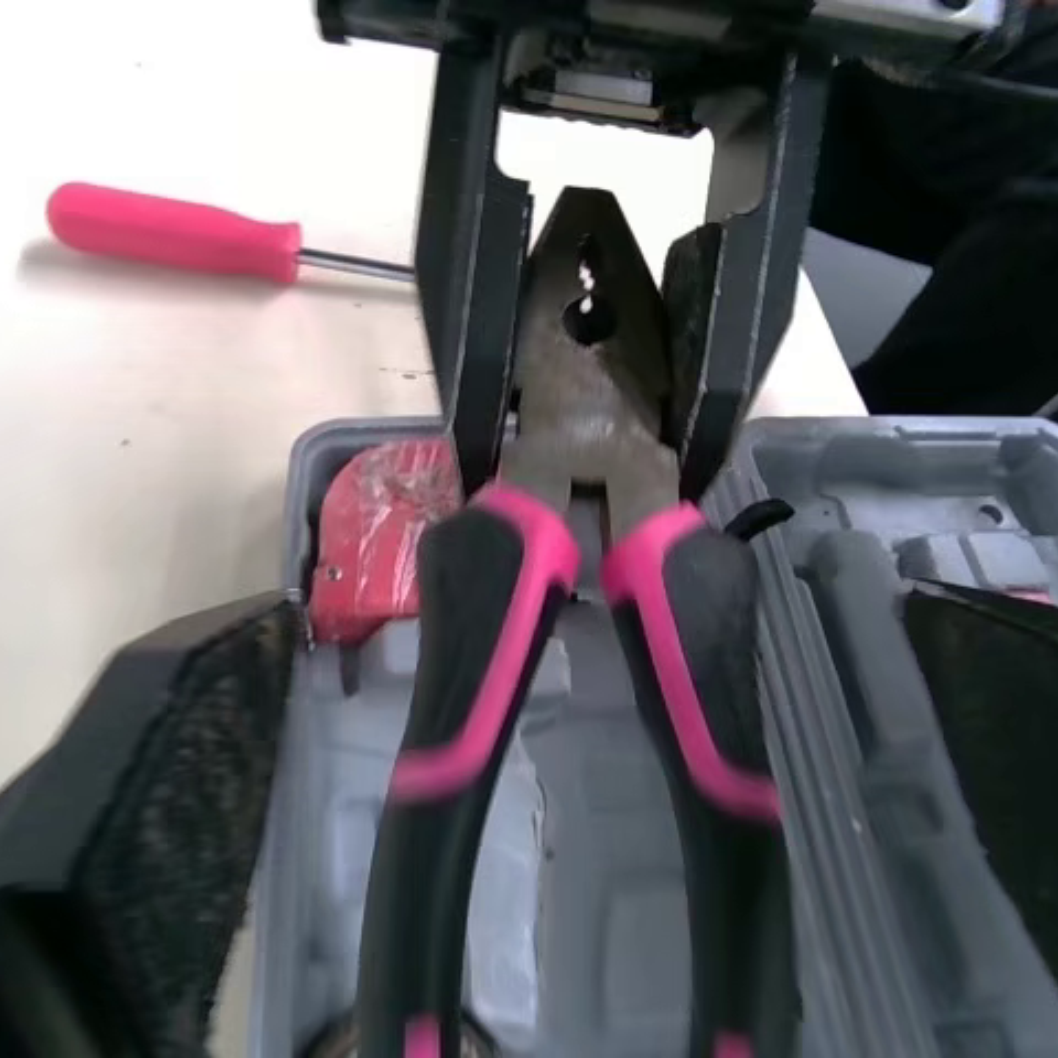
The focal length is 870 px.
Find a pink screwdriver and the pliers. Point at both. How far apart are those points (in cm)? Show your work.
Pink screwdriver: at (106, 221), depth ~ 29.7 cm
Pliers: at (499, 567), depth ~ 10.6 cm
Gap across the image ~ 17.9 cm
Depth gap = 29.7 - 10.6 = 19.1 cm
Straight-line distance = sqrt(gap across the image**2 + depth gap**2) = sqrt(17.9**2 + 19.1**2) = 26.2 cm
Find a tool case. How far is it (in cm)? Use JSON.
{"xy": [924, 948], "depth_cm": 18.4}
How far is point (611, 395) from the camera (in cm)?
12.5
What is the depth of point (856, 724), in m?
0.21
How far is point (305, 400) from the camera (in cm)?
27.6
